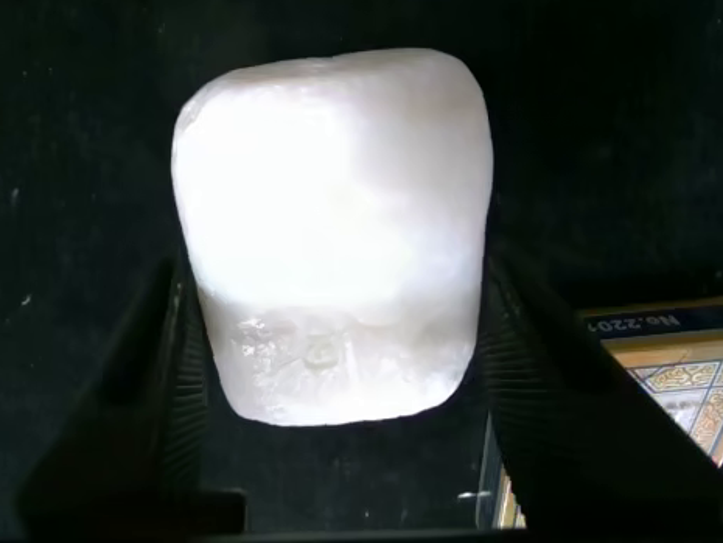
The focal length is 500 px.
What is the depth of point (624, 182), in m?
0.110
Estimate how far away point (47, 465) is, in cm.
7.4
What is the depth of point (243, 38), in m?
0.095
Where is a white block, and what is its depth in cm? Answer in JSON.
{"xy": [330, 164], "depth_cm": 9.3}
